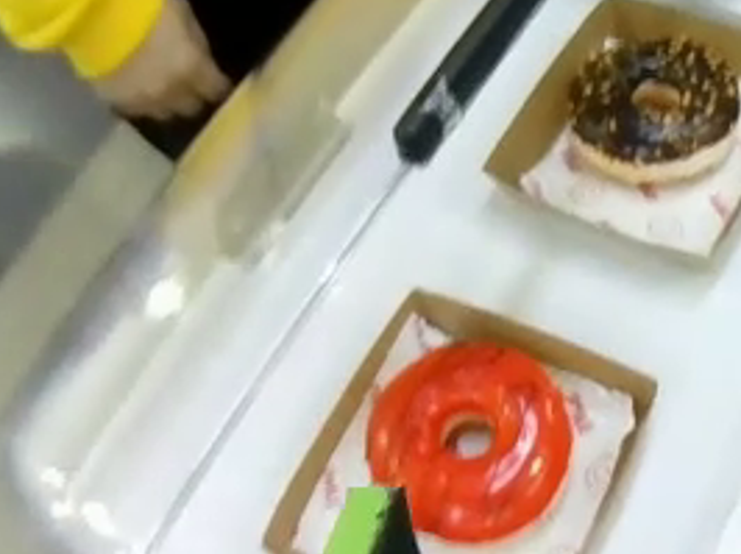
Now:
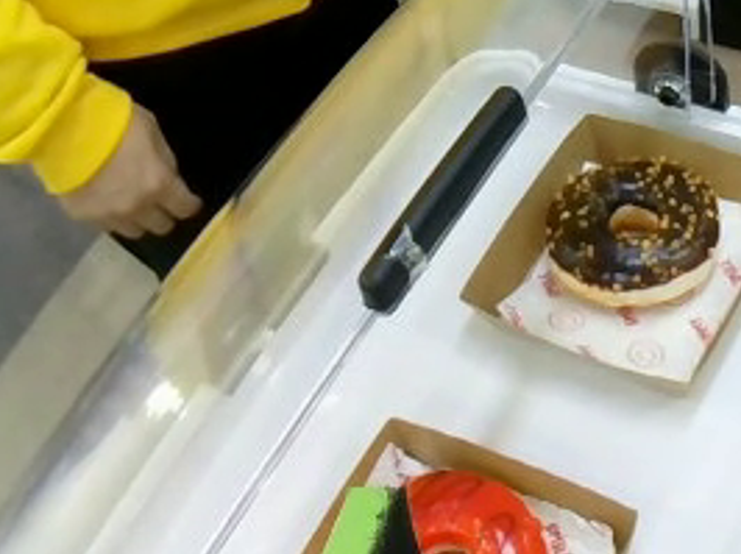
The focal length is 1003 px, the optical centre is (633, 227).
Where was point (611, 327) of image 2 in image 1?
[631, 201]
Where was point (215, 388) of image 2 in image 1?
[236, 262]
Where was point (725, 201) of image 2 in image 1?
out of view
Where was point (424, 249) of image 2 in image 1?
[458, 102]
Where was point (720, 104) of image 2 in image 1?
out of view
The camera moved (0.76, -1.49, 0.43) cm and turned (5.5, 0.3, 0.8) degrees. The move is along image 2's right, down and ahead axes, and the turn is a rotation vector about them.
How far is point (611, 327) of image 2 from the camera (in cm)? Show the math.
Match in image 1: (631, 201)
Lens distortion: small
Corrected for the turn = (631, 201) rotated by (-5.5, -0.3, -0.8) degrees = (626, 297)
Parallax in y = 297 - 327 = -30 px
Pixels from centre = 297 - 227 = 70 px
Depth = (focal length · move down - pixels from centre · move ahead) / parallax = (1003 · (-1.49) - 70 · 0.43) / (-30) = (-1494.47 - 30.1) / (-30) = -1524.57 / (-30) = 50.8 cm
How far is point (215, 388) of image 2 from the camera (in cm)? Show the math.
Match in image 1: (236, 262)
Lens distortion: too large to triangulate
Depth by eye ≈ 49.3 cm
